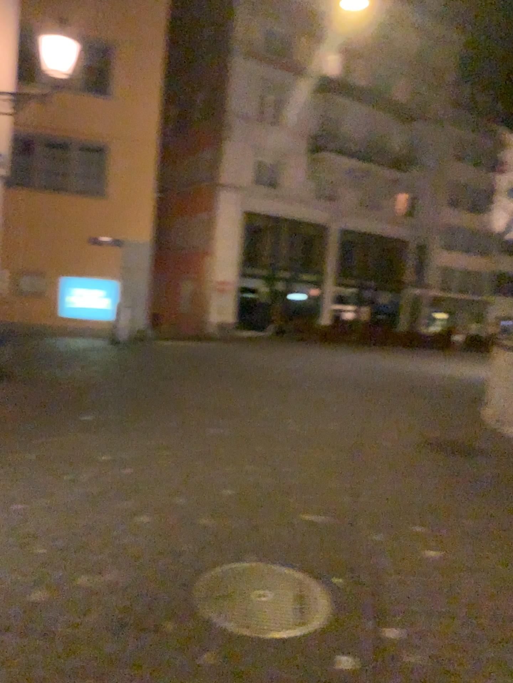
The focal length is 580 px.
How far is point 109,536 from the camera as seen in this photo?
3.54 m

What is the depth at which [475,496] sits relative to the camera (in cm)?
473

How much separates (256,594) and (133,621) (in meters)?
0.66

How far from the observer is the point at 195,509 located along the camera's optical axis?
4.08 metres

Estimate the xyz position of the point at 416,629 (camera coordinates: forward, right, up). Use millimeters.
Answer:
(2814, 785, -1440)

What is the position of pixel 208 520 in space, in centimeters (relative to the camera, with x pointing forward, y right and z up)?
(393, -32, -127)

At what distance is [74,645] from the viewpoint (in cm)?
249

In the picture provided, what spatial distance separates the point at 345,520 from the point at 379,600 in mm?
1051

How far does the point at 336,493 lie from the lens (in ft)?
15.1

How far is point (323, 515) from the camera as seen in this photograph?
13.7ft

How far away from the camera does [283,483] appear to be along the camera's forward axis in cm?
474

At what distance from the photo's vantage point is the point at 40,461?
477 centimetres

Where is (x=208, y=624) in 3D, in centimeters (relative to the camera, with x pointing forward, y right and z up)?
(274, -22, -138)

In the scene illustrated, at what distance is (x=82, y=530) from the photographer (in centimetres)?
358
